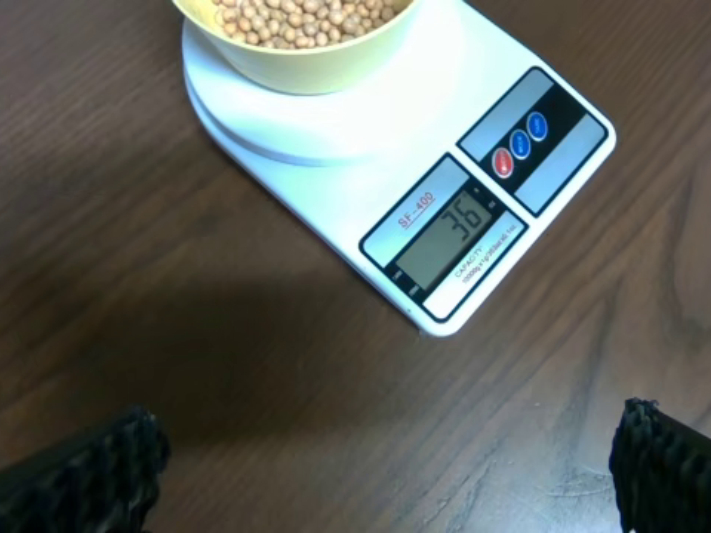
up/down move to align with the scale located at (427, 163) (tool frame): 0.013 metres up.
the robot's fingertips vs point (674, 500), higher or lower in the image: Higher.
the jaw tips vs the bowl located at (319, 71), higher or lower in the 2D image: Lower.
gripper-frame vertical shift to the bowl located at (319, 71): 0.056 metres up.
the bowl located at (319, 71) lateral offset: 0.032 metres left.
